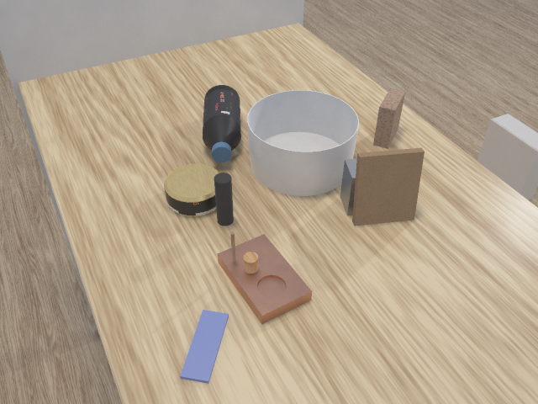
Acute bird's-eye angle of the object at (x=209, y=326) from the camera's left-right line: 79°
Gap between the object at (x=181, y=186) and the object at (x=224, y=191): 1.3 cm
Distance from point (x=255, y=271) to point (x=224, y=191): 11.6 cm
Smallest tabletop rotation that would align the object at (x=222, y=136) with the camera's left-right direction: 87°
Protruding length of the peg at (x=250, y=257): 2.0 cm
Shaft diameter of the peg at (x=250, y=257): 1.8 cm
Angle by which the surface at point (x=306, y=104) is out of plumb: 1°
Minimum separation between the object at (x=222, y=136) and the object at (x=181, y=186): 2.5 cm
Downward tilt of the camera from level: 42°
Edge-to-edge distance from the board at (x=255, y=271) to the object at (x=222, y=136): 16.5 cm
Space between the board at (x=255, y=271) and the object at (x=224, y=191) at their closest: 5.3 cm
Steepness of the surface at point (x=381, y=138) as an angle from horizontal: 90°
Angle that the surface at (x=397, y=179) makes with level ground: 80°
